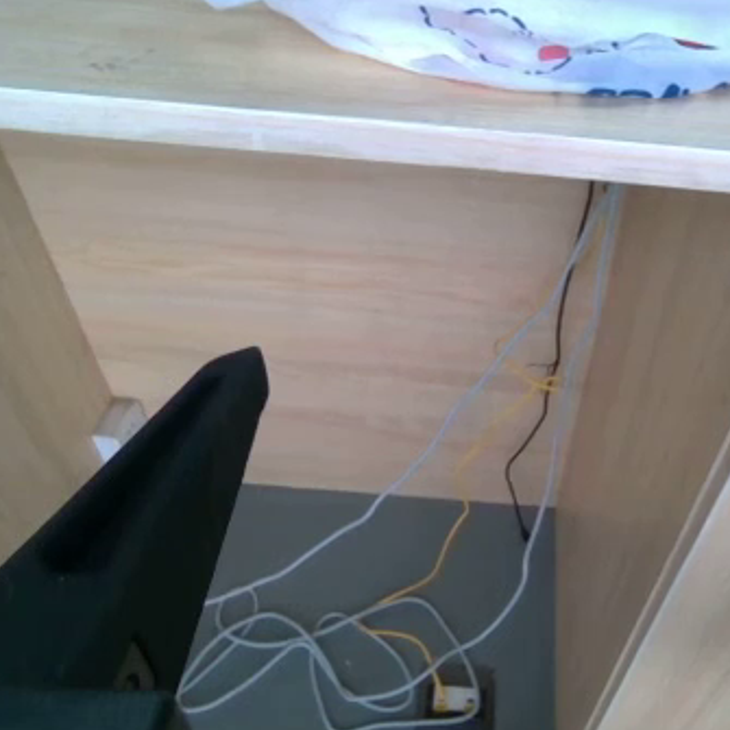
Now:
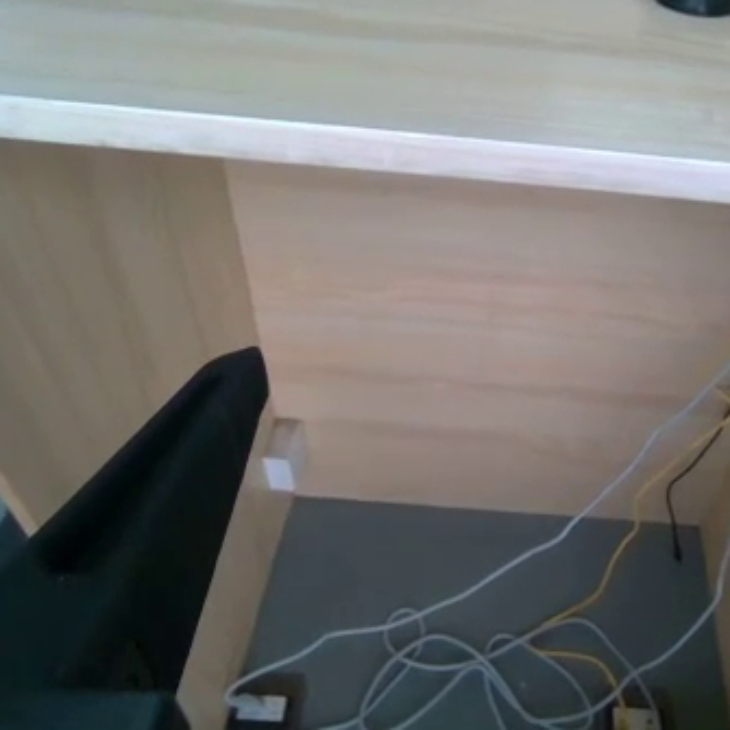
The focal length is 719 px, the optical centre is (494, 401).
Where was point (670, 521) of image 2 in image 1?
[511, 502]
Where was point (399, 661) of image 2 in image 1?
[226, 638]
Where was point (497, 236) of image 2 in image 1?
[280, 210]
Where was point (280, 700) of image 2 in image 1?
hidden
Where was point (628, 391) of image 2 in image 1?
[448, 369]
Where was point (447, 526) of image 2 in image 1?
[295, 505]
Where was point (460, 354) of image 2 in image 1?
[274, 330]
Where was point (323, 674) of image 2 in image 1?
hidden
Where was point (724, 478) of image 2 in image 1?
[560, 458]
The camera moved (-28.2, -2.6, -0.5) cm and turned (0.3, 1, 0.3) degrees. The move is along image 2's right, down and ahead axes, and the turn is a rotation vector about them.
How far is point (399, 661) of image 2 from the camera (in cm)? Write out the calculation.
Same point in image 1: (226, 638)
Lens distortion: small
Without the rotation = (226, 638) rotated by (-0.3, -1, -0.3) degrees = (212, 645)
Shift in x = 212 - 399 = -187 px
Pixels from centre = 212 - 494 = -282 px
Depth = (focal length × move right - pixels from centre × move ahead) / shift = (719 × (-28.2) - (-282) × (-0.5)) / (-187) = (-20275.8 - 141) / (-187) = -20416.8 / (-187) = 109.2 cm
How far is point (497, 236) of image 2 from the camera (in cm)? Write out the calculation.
Same point in image 1: (280, 210)
Lens distortion: small
Without the rotation = (280, 210) rotated by (-0.3, -1, -0.3) degrees = (266, 214)
Shift in x = 266 - 497 = -231 px
Pixels from centre = 266 - 494 = -228 px
Depth = (focal length × move right - pixels from centre × move ahead) / shift = (719 × (-28.2) - (-228) × (-0.5)) / (-231) = (-20275.8 - 114) / (-231) = -20389.8 / (-231) = 88.3 cm
